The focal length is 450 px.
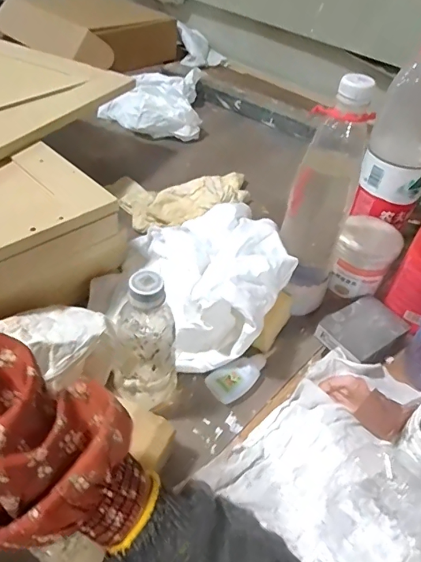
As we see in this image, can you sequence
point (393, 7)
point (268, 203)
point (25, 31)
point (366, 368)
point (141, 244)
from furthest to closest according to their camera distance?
point (25, 31), point (393, 7), point (268, 203), point (141, 244), point (366, 368)

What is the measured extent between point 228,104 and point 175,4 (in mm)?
451

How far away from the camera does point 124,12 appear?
1255 mm

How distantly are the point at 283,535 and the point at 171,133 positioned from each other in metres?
0.699

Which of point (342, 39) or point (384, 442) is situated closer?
point (384, 442)

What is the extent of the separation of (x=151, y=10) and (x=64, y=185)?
100.7 centimetres

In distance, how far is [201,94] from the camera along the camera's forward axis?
990mm

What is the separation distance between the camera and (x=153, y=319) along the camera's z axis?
382 millimetres

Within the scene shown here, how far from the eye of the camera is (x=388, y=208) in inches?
23.11

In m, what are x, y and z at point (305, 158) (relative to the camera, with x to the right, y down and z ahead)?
(0.100, -0.128, 0.470)

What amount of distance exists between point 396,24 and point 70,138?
76.6 centimetres

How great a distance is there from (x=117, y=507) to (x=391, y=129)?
505mm

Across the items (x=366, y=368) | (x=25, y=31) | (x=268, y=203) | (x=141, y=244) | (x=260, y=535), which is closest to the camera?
(x=260, y=535)

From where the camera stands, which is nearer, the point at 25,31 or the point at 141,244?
the point at 141,244

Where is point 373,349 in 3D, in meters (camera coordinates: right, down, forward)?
(0.188, 0.080, 0.518)

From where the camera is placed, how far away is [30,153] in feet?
1.830

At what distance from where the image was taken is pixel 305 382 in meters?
0.492

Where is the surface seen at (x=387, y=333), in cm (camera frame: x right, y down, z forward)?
(21.2, 6.3, 53.5)

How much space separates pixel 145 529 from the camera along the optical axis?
10.44 inches

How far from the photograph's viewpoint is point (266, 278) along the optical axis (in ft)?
1.548

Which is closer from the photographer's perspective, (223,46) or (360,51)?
(360,51)

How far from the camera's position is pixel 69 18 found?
1.223 meters

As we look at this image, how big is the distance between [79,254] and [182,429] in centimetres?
22.3
